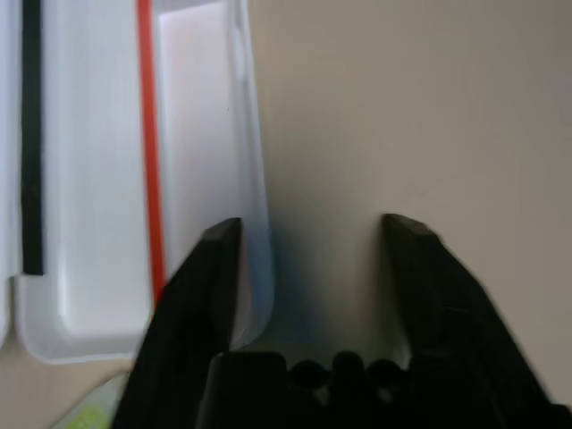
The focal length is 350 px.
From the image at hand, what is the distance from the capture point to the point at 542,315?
4.36 inches

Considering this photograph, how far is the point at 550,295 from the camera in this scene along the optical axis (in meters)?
0.111

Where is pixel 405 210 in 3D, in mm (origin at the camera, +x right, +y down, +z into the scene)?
(41, -2, 121)

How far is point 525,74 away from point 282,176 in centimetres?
9.3

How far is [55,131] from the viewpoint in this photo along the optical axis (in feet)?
0.446

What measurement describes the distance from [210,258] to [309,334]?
0.050 meters

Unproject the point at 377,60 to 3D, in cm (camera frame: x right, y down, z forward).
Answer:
(3.4, -5.9, 13.1)

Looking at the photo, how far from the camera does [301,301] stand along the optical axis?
12.1 cm

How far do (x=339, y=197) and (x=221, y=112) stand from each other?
0.054 metres

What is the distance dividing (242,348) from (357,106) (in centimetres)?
9.5

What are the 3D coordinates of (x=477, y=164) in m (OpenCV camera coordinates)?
(0.066, -0.018, 0.121)

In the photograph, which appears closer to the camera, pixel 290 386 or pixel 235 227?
pixel 290 386

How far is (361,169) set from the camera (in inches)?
4.94

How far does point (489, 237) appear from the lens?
0.382 feet

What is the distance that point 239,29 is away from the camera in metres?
0.137

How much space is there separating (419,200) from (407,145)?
2.0 centimetres

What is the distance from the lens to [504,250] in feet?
0.378

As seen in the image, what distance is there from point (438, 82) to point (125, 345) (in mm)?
146

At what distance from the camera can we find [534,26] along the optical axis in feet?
0.412

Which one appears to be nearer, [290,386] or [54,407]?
[290,386]
